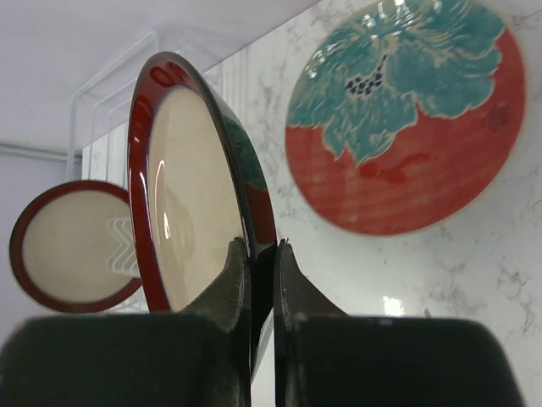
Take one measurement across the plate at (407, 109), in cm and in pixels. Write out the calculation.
True size ≈ 21.0 cm
Edges: (287, 117), (523, 117)
Size in the image = 523 - 287 = 236 px
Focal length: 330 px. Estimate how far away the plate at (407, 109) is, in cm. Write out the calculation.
Depth = focal length · true size / size in the image = 330 · 21.0 / 236 = 29.4 cm
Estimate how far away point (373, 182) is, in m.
0.309
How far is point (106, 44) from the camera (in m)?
0.436
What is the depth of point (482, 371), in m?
0.031
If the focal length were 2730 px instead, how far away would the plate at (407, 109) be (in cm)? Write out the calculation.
Depth = focal length · true size / size in the image = 2730 · 21.0 / 236 = 242.9 cm
